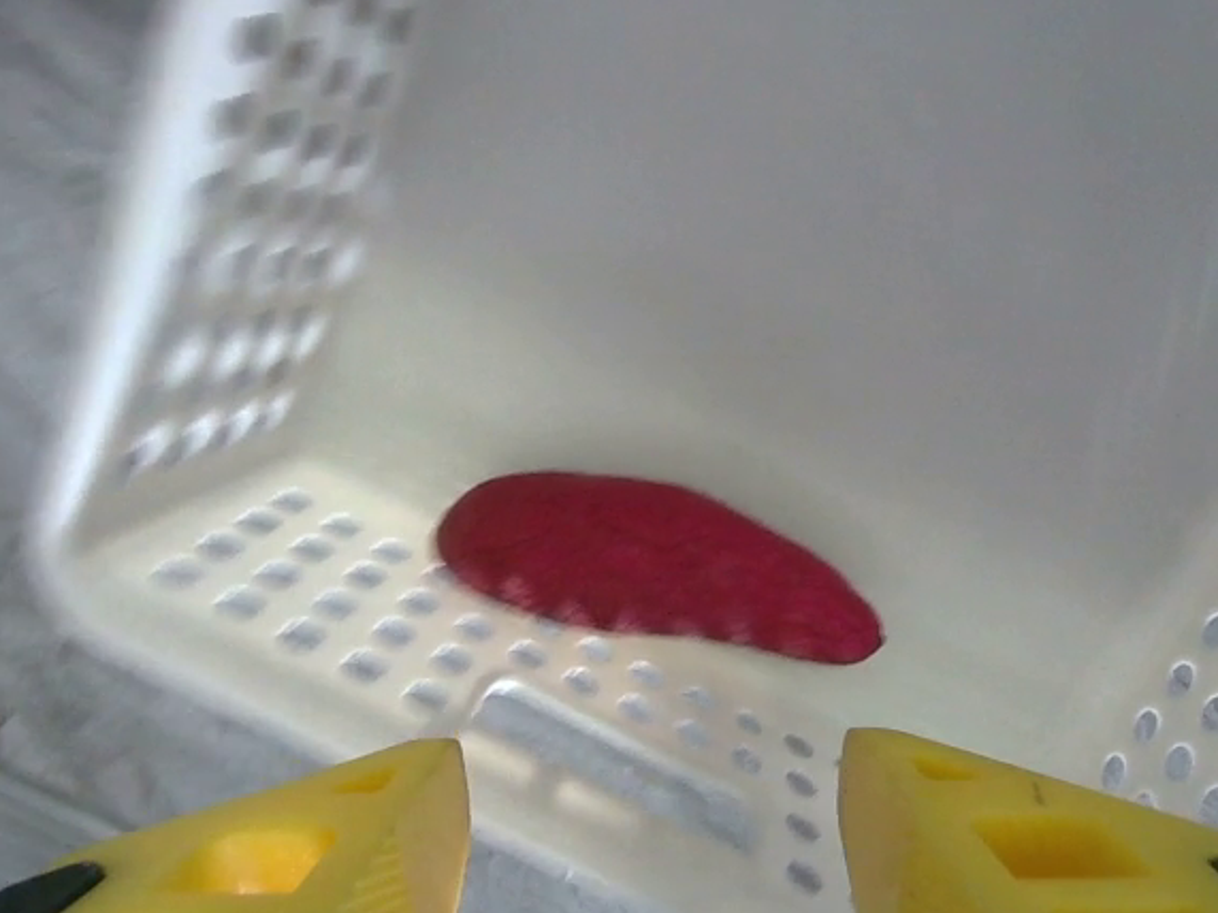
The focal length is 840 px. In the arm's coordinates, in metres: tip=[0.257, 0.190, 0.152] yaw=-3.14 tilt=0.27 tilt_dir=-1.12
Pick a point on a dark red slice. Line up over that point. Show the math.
Dark red slice: at (587, 551)
Spot straight below the gripper: (705, 510)
Gap right in the picture ≈ -0.028 m
Gap up in the picture ≈ -0.008 m
Picture right, in the arm's axes = (cos(yaw), sin(yaw)) = (cos(-3.14), sin(-3.14)) = (-1.000, -0.002)
Picture up, in the arm's axes = (-sin(yaw), cos(yaw)) = (0.002, -1.000)
Move = gap right * picture right + gap up * picture up = -0.028 * (-1.000, -0.002) + (-0.008) * (0.002, -1.000) = (0.028, 0.008) m
Target = tip + move = (0.257, 0.190) + (0.028, 0.008) = (0.285, 0.198) m
Distance to move = sqrt(0.028^2 + 0.008^2) = 0.029 m
Lined up already (within 0.02 m)? 0.029 >= 0.02, so no
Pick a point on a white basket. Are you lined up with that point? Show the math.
White basket: at (914, 252)
Spot straight below the gripper: (705, 510)
Gap right in the picture ≈ 0.051 m
Gap up in the picture ≈ 0.062 m
Picture right, in the arm's axes = (cos(yaw), sin(yaw)) = (cos(-3.14), sin(-3.14)) = (-1.000, -0.002)
Picture up, in the arm's axes = (-sin(yaw), cos(yaw)) = (0.002, -1.000)
Move = gap right * picture right + gap up * picture up = 0.051 * (-1.000, -0.002) + 0.062 * (0.002, -1.000) = (-0.051, -0.062) m
Target = tip + move = (0.257, 0.190) + (-0.051, -0.062) = (0.206, 0.128) m
Distance to move = sqrt((-0.051)^2 + (-0.062)^2) = 0.080 m
Lined up (within 0.02 m)? 0.080 >= 0.02, so no
